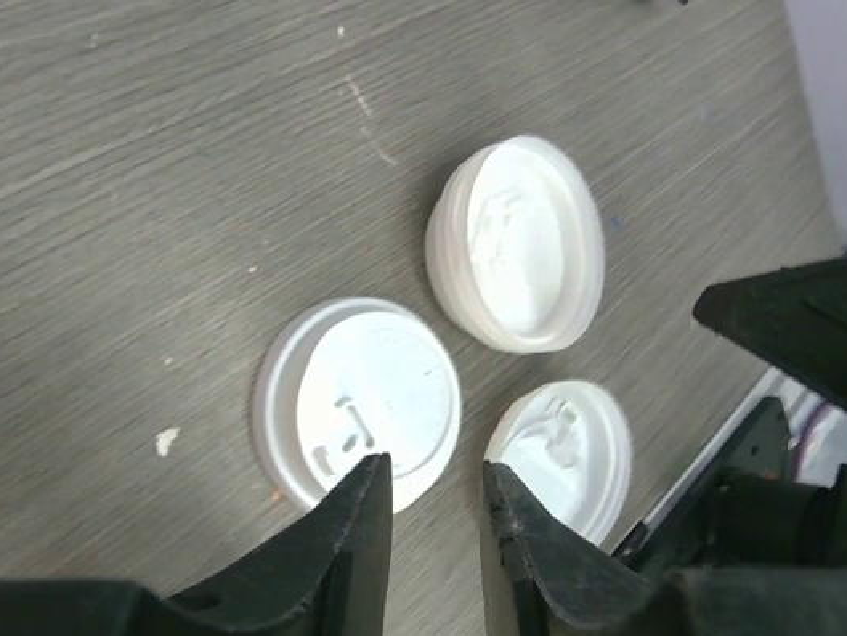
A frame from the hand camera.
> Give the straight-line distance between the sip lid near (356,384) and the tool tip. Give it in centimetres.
11.9 cm
